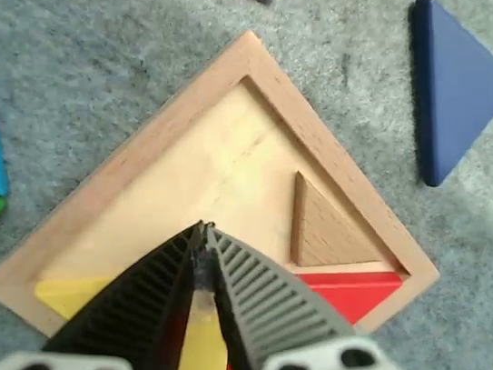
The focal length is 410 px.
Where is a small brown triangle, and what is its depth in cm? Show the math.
Location: (325, 239)
Opposite edges: (295, 262), (341, 213)
Apparent size = √((341 - 295)² + (262 - 213)²) = 67 px
Physical size ≈ 2.5 cm
Distance = focal length · physical size / apparent size = 410 · 2.5 / 67 = 15.3 cm
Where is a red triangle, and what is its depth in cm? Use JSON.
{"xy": [355, 293], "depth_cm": 15.6}
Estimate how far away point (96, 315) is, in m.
0.091
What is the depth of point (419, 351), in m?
0.183
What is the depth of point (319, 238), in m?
0.152
